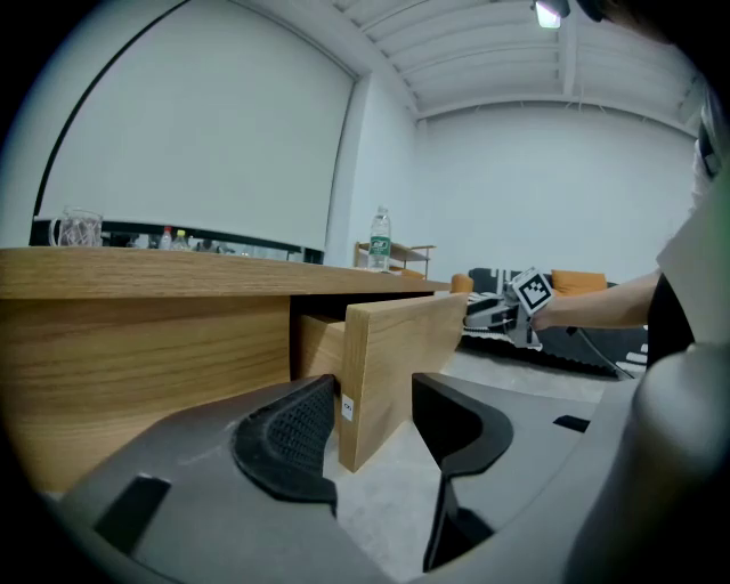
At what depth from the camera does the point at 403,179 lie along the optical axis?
5.248ft

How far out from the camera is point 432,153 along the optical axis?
1.715 metres

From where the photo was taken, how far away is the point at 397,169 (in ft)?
4.915

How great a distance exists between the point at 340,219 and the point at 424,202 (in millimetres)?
1176

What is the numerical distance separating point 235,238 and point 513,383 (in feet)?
5.349

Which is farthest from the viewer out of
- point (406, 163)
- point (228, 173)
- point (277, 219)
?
point (406, 163)

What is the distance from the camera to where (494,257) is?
1.415 m

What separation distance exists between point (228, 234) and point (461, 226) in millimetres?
1929

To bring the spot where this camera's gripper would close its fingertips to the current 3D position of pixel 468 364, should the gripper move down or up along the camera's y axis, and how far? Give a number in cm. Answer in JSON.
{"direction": "down", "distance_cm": 37.9}

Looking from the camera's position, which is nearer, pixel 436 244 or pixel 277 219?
pixel 277 219

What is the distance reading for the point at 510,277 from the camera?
4.217 feet

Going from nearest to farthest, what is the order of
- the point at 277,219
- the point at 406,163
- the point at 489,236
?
the point at 277,219 → the point at 489,236 → the point at 406,163

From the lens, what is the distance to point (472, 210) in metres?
1.514

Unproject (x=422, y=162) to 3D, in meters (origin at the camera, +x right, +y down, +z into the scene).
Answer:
(0.663, -1.582, 1.797)

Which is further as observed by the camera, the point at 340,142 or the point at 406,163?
the point at 406,163

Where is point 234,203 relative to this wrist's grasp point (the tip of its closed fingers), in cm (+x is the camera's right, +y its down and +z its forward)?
(-71.8, -51.1, 60.7)

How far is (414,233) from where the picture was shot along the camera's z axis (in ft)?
6.232

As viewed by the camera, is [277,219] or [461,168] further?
[461,168]

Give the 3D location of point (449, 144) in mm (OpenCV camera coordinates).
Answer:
(971, -1754, 1587)

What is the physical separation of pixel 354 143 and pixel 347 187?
1.344ft

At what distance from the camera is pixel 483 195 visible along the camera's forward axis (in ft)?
4.730

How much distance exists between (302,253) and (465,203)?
165.8 centimetres

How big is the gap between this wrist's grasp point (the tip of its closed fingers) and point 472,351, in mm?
1249

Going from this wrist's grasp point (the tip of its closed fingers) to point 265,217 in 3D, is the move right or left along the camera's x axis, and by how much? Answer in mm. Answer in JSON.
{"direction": "left", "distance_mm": 608}

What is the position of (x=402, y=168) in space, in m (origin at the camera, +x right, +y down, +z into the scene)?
(0.343, -1.269, 1.558)

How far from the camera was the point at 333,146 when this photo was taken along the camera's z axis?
3.723ft

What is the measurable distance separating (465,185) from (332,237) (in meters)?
1.532
